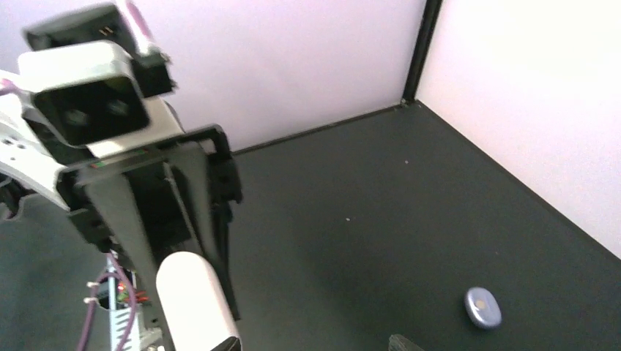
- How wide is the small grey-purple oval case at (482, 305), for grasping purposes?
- around 50 millimetres
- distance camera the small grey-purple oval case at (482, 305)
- around 489 millimetres
